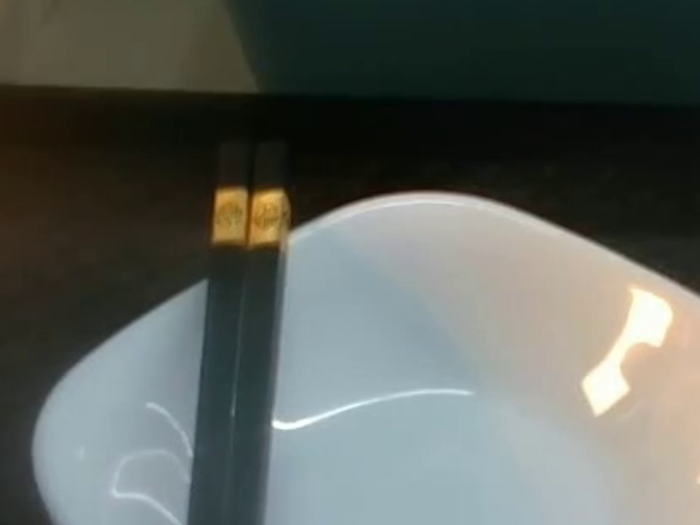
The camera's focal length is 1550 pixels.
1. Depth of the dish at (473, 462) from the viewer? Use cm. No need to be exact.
About 31cm
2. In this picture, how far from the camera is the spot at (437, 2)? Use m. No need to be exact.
About 0.38m
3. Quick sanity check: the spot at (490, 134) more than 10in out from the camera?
Yes
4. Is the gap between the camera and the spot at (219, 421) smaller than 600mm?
Yes
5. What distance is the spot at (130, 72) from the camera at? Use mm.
About 433mm
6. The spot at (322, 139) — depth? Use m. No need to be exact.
About 0.40m
